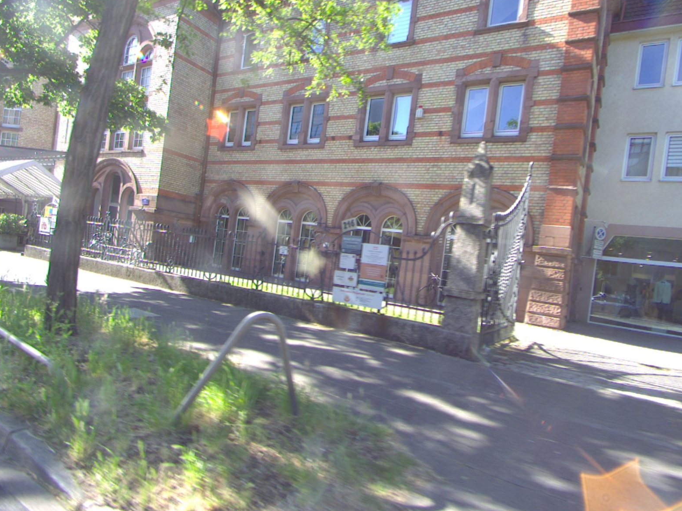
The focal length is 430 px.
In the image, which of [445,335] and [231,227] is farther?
[231,227]

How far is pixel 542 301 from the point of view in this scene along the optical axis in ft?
35.9

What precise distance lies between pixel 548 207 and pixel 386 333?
6.75 metres

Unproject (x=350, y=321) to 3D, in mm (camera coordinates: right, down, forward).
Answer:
(166, 1099, 7376)

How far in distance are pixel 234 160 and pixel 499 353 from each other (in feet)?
46.5

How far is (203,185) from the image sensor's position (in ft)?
62.3

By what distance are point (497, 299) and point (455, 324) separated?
4.53 ft

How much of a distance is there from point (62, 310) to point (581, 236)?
1457cm

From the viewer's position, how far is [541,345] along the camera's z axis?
26.9ft

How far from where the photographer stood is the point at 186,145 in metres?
18.3

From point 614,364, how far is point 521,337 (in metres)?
2.19

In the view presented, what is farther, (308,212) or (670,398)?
(308,212)

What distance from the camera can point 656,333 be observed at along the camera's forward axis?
13690mm

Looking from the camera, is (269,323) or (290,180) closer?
(269,323)

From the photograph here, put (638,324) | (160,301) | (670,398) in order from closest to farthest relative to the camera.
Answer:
(670,398), (160,301), (638,324)

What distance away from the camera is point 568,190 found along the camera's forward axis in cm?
1089

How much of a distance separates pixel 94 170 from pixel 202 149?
1473 centimetres

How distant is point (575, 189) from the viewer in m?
10.8

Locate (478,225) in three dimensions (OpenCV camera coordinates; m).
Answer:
(2.00, -0.41, 6.20)

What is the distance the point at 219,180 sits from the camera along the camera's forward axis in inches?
729

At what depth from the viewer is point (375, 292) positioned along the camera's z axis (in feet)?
23.6

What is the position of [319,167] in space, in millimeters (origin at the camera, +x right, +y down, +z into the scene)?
(-754, -3021, 15621)

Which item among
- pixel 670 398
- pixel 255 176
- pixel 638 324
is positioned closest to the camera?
pixel 670 398
